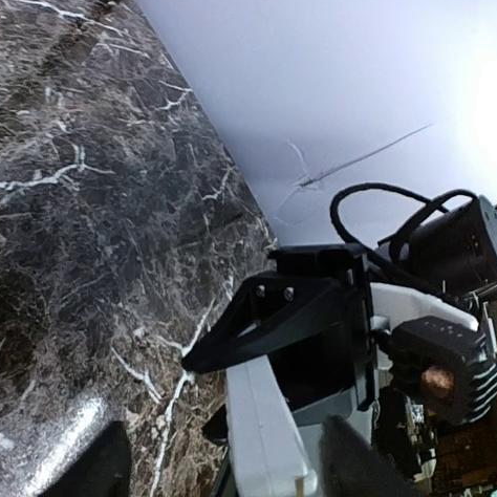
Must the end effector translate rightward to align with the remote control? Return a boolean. True
